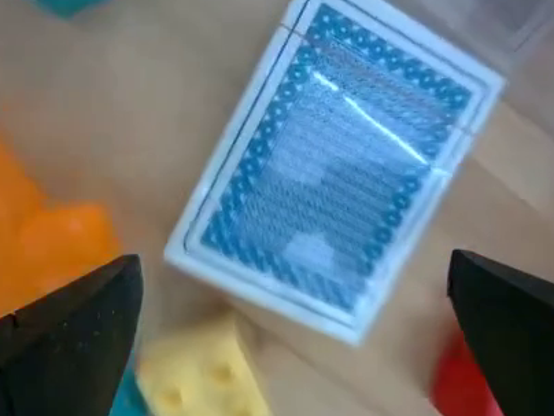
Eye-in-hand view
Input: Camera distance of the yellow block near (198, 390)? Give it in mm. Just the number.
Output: 135
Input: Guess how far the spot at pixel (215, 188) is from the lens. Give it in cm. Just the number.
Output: 13.3
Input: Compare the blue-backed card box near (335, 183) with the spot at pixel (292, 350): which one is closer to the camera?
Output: blue-backed card box near (335, 183)
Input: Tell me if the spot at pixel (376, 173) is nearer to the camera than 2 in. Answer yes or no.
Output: No.
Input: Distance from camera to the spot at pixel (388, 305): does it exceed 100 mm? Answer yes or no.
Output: Yes.
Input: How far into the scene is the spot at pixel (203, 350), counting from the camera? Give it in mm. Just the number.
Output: 134
